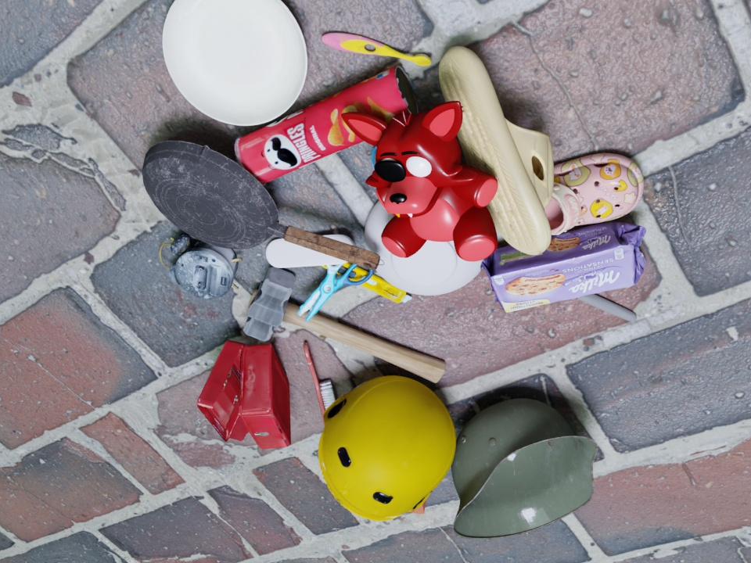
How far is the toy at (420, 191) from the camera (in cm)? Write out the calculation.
Edges: (458, 101), (458, 256)
Actual size parallel to the image plane ~ 18.2 cm
Size in pixels = 256 - 101 = 155 px
Focal length ~ 720 px
Depth = focal length * actual size / size in pixels = 720 * 18.2 / 155 = 84.5 cm
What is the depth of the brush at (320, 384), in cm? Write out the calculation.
Edges: (304, 340), (324, 412)
Actual size parallel to the image plane ~ 12.4 cm
Size in pixels = sqrt((324 - 304)**2 + (412 - 340)**2) = 75 px
Depth = focal length * actual size / size in pixels = 720 * 12.4 / 75 = 119.0 cm
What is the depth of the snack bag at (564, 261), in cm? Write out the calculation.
Edges: (483, 265), (644, 231)
Actual size parallel to the image plane ~ 22.0 cm
Size in pixels = sqrt((644 - 483)**2 + (265 - 231)**2) = 165 px
Depth = focal length * actual size / size in pixels = 720 * 22.0 / 165 = 96.0 cm
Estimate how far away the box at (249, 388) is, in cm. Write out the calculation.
Edges: (262, 343), (262, 449)
Actual size parallel to the image plane ~ 16.9 cm
Size in pixels = 449 - 343 = 106 px
Depth = focal length * actual size / size in pixels = 720 * 16.9 / 106 = 114.8 cm
